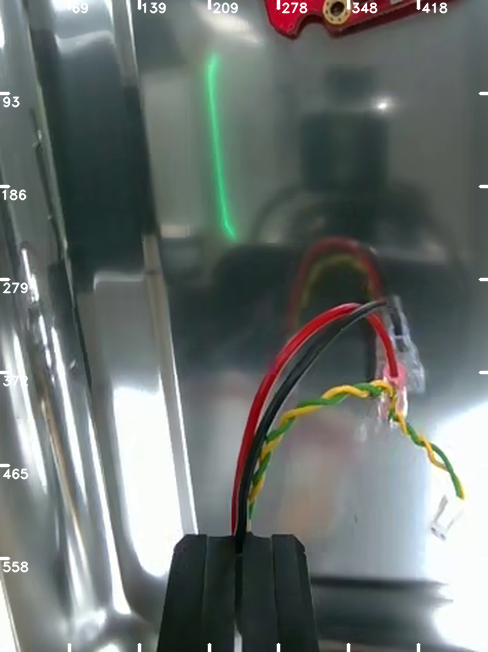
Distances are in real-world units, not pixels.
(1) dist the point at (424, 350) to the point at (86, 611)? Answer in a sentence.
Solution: I get 13.7 cm.
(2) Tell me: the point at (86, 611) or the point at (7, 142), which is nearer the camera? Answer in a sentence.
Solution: The point at (7, 142) is closer to the camera.
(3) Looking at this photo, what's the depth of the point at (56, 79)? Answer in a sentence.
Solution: The point at (56, 79) sits about 13.5 cm away.
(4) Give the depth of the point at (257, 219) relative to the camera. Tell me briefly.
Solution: About 13.9 cm from the camera.
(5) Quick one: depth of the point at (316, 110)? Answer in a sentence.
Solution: I'd estimate 12.7 cm.
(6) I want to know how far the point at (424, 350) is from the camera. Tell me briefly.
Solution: 14.2 cm, roughly.
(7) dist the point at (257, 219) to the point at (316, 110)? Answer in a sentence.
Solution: They're about 3.0 cm apart.
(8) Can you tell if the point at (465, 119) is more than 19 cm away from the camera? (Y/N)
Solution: N.
